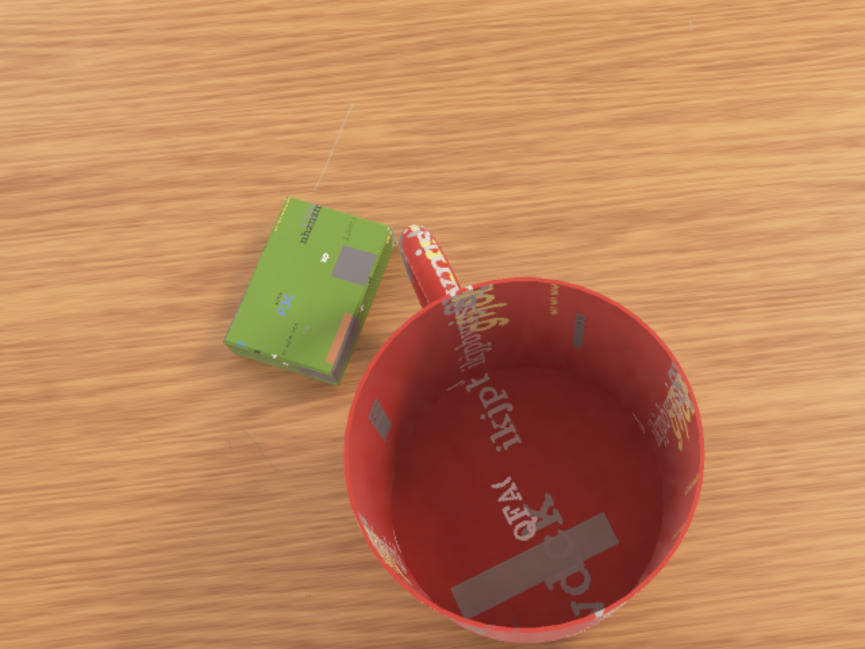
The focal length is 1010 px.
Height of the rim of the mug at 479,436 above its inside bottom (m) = 0.077
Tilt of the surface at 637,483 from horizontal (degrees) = 0
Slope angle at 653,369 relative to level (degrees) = 90
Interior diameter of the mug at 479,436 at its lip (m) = 0.087
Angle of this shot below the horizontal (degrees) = 70
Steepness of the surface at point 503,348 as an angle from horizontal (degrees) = 90
